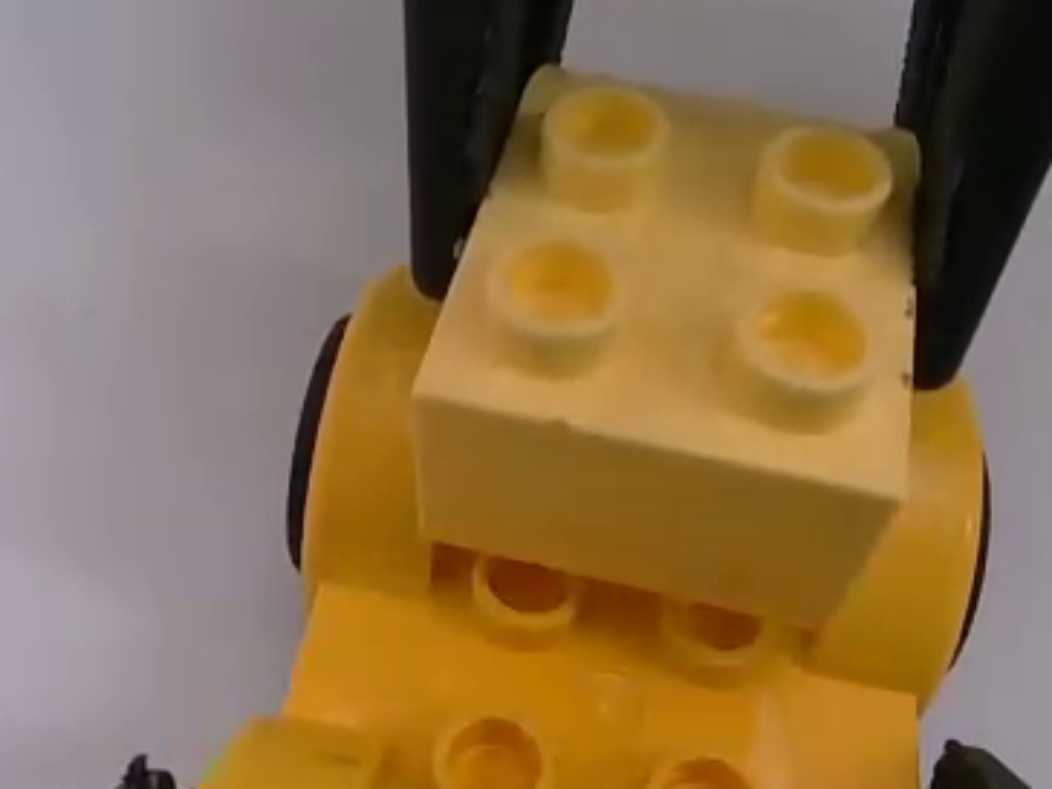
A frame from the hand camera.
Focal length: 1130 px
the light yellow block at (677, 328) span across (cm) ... 3
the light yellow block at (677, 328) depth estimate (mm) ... 80
